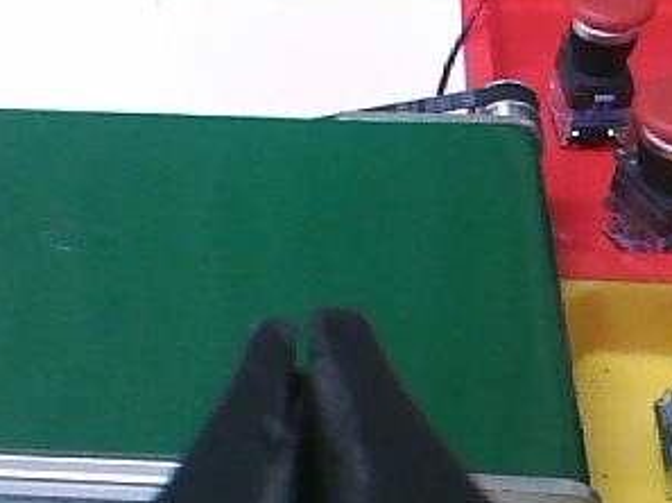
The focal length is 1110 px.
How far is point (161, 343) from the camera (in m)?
0.349
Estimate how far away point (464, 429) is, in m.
0.324
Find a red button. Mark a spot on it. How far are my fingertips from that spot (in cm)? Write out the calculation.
Where the fingertips would meet: pixel (325, 404), depth ~ 11.7 cm
Red button: pixel (607, 1), depth ~ 47.1 cm
Forward = object depth - fingertip depth = 47.1 - 11.7 = 35.4 cm
Right of the fingertips ~ 12.8 cm
Down from the fingertips ~ -7.3 cm
Straight-line distance = sqrt(forward**2 + right**2 + down**2) = sqrt(35.4**2 + 12.8**2 + (-7.3)**2) = 38.3 cm
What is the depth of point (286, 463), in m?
0.085
